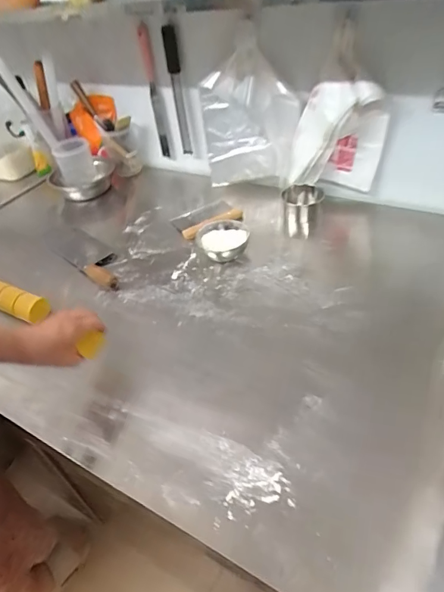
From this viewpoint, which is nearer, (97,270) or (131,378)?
(131,378)

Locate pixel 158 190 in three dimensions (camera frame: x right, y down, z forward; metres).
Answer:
(-0.180, -0.297, 1.213)

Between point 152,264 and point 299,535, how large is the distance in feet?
2.026

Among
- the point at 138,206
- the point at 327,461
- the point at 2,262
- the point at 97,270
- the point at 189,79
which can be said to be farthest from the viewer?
the point at 2,262

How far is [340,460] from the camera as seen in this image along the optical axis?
569 millimetres

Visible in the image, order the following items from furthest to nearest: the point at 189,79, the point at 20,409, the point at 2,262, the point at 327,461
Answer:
the point at 2,262 → the point at 189,79 → the point at 20,409 → the point at 327,461

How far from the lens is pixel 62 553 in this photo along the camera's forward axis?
1238mm

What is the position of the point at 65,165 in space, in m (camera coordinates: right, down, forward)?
(-0.452, -0.376, 1.243)

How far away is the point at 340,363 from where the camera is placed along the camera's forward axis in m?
0.669

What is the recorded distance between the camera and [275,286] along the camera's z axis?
84.4 cm

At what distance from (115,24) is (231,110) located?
1.157 feet

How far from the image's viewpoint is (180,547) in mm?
1047

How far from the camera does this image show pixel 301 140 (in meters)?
0.998

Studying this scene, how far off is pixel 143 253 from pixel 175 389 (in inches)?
15.87

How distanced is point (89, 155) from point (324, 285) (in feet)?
2.628

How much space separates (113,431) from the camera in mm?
640

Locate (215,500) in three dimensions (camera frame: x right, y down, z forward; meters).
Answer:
(-0.009, 0.260, 0.548)

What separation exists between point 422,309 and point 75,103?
3.373 ft

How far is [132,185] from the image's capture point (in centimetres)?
125.2

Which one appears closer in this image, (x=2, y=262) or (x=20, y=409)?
(x=20, y=409)

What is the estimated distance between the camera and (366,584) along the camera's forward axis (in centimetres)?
46.2

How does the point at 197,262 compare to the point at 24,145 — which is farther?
the point at 24,145

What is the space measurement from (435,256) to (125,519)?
984 mm
